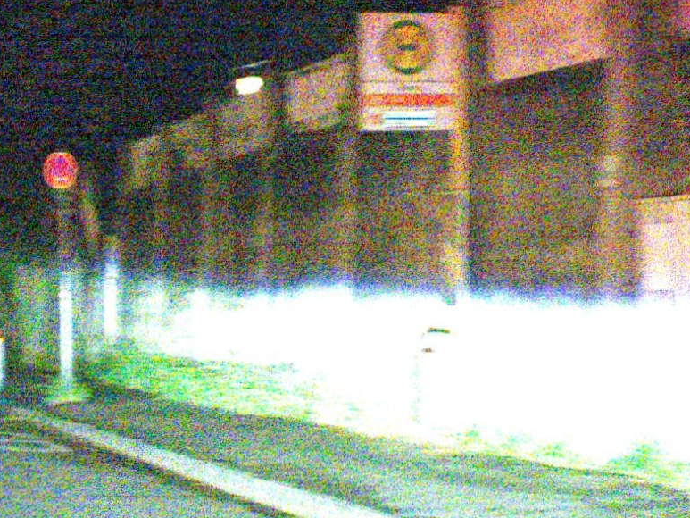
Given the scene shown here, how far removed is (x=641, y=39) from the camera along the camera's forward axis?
20939 mm

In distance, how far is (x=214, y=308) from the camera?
121 ft

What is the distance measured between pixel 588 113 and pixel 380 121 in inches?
248

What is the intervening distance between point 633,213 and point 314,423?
6.70m

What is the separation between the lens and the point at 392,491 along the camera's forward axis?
64.9 feet

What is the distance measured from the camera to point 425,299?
26328 mm

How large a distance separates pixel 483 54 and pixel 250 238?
1079 centimetres

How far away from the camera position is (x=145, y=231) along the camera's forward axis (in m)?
44.3

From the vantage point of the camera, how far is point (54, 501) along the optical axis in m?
20.4

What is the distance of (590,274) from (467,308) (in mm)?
3221

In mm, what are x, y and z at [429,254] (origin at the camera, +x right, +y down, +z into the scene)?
(728, -36, 26134)

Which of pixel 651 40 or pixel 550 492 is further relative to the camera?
pixel 651 40

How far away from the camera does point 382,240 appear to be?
91.7 ft

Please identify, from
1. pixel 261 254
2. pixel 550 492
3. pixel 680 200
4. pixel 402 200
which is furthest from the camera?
pixel 261 254

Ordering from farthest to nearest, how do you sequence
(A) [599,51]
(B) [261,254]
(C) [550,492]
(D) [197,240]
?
(D) [197,240]
(B) [261,254]
(A) [599,51]
(C) [550,492]

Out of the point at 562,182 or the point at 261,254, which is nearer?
the point at 562,182

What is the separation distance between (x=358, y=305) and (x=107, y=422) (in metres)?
3.65

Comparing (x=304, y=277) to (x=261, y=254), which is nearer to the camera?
(x=304, y=277)

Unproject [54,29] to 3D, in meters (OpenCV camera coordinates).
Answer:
(-5.13, -4.00, 53.95)

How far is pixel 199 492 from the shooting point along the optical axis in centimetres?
2184

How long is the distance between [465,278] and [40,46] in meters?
29.7

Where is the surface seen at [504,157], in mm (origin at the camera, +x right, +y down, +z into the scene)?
(1254, -791, 24000)

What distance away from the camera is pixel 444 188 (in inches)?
1015
